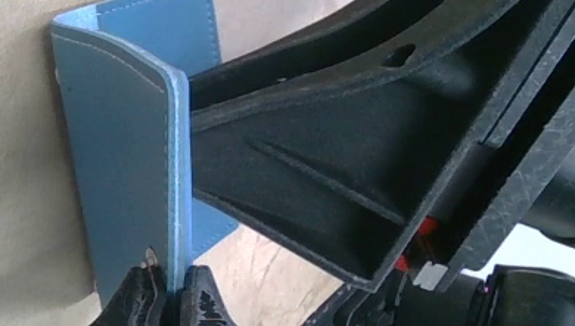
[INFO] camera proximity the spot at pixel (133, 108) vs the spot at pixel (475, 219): the spot at pixel (133, 108)
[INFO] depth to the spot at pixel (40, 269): 195 mm
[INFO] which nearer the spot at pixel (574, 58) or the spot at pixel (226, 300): the spot at pixel (574, 58)
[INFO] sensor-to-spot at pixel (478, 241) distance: 178 mm
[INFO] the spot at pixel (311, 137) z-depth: 174 mm
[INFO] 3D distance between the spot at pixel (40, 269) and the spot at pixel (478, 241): 132 mm
